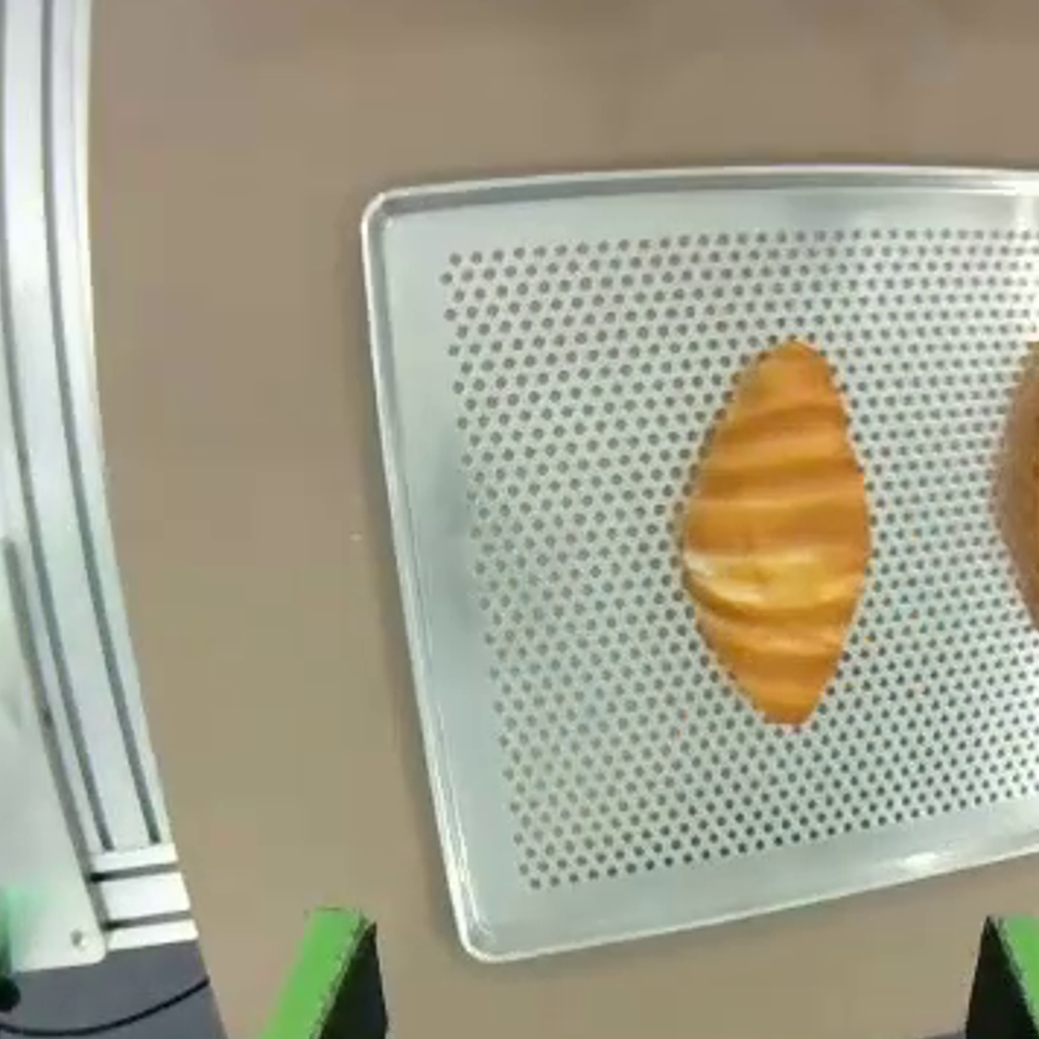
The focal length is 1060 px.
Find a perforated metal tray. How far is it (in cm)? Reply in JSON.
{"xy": [535, 760], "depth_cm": 41.9}
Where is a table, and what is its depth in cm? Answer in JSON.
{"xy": [243, 351], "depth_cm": 36.9}
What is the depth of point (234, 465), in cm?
37.6
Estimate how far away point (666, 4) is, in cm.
37.7
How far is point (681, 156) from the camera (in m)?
0.391
